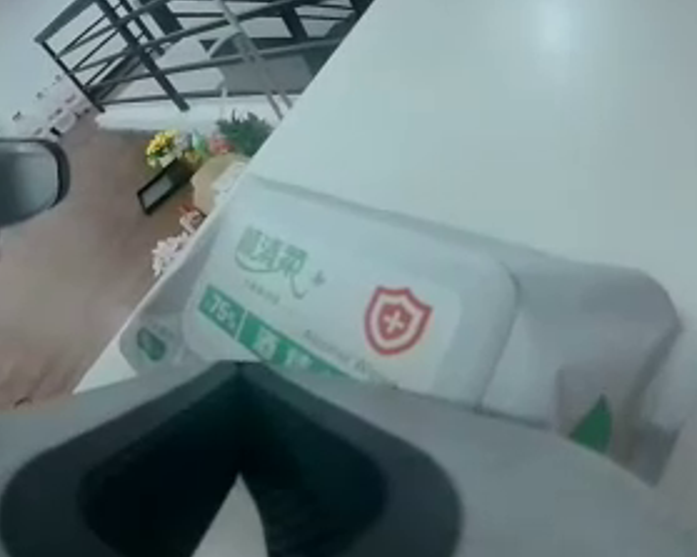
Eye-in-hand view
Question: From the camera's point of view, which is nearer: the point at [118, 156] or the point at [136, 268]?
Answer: point at [136, 268]

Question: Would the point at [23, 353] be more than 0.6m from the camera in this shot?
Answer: Yes.

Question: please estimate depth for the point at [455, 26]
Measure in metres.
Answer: 0.26

